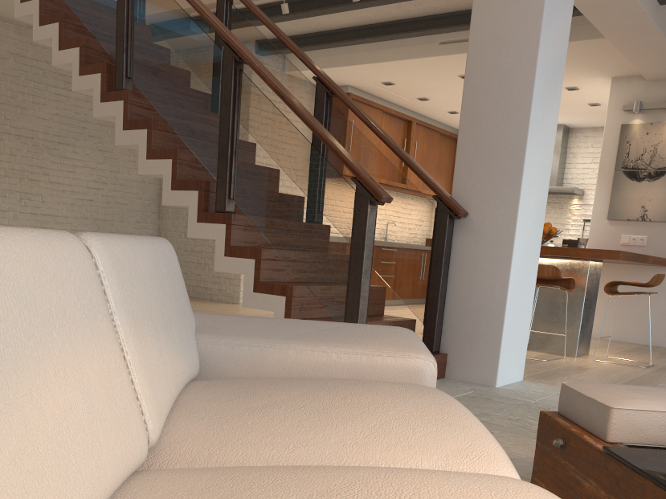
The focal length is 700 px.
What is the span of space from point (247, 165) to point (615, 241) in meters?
5.20

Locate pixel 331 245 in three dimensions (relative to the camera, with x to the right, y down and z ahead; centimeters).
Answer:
(-1, -2, 386)

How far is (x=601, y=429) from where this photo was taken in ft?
6.20

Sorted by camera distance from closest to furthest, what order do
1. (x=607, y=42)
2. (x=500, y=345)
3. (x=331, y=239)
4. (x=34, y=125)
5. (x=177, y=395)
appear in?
(x=177, y=395), (x=331, y=239), (x=500, y=345), (x=607, y=42), (x=34, y=125)

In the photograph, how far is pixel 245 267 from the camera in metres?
4.16

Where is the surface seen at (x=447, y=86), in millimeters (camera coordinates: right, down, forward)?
(1384, -1942, 9099)

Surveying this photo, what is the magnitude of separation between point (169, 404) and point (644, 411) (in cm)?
127

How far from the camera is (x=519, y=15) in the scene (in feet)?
14.2

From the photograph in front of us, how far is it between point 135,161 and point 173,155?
489cm

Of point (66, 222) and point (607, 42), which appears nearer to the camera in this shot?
point (607, 42)

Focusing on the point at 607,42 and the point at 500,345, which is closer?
the point at 500,345

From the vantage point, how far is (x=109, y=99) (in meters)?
4.94

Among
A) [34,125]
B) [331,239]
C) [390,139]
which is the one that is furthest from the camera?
[34,125]

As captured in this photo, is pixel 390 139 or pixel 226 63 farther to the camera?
pixel 390 139

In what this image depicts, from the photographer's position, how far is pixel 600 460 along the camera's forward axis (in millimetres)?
1771

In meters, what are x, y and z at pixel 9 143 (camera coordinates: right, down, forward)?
(-3.50, -1.13, 7.81)

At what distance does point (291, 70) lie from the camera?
524 centimetres

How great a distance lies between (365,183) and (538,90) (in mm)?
1317

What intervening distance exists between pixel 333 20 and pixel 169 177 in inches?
148

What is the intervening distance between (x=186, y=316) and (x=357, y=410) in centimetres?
64

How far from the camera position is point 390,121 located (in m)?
10.4

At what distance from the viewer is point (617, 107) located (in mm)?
8075

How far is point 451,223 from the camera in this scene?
4.46 meters
